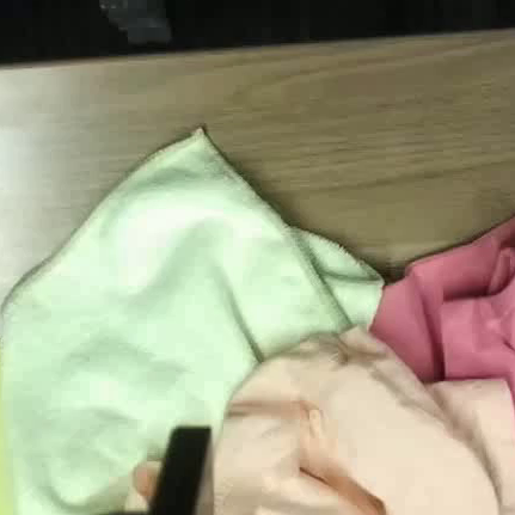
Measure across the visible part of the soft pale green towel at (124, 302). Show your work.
Physical size ≈ 12.7 cm
Opposite edges: (73, 234), (216, 425)
Size in pixels = √((216 − 73)² + (425 − 234)²) = 239 px
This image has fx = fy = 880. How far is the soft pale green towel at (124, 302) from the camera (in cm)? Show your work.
Depth = focal length × physical size ÷ size in pixels = 880 × 12.7 ÷ 239 = 46.8 cm
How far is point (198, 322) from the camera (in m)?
0.457
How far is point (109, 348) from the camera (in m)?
0.467
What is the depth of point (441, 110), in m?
0.459
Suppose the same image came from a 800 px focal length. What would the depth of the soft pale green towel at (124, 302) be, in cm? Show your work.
Depth = focal length × physical size ÷ size in pixels = 800 × 12.7 ÷ 239 = 42.5 cm
